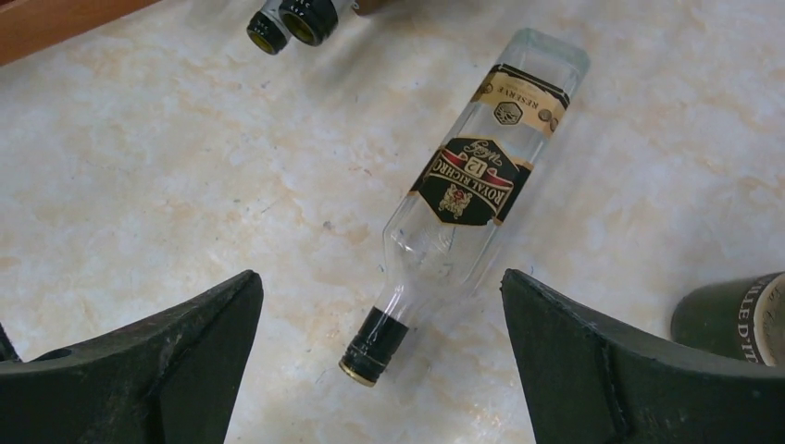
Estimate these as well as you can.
<question>If the arm adds an item to the right end of the row formed by the bottle at pixel (x=440, y=236) and the black cap at pixel (x=306, y=22), which one does it go next to, the black cap at pixel (x=306, y=22) or the bottle at pixel (x=440, y=236)?</question>
<answer>the bottle</answer>
<question>In the camera image, the black cap at pixel (x=306, y=22) is absent from which side of the bottle at pixel (x=440, y=236): left or right?</question>
<answer>right</answer>
